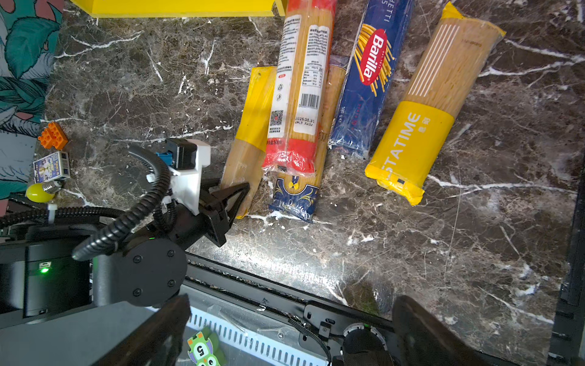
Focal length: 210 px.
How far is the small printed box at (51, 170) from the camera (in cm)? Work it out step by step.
Real size ≈ 6.0 cm
Edge pixels: (49, 154), (53, 180)
Size in the image = √((53 − 49)² + (180 − 154)²) = 26 px
Depth = focal length × real size ÷ size in the image = 210 × 6.0 ÷ 26 = 48.5 cm
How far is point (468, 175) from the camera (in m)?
0.31
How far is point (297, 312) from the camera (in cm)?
35.9
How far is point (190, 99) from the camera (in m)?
0.44
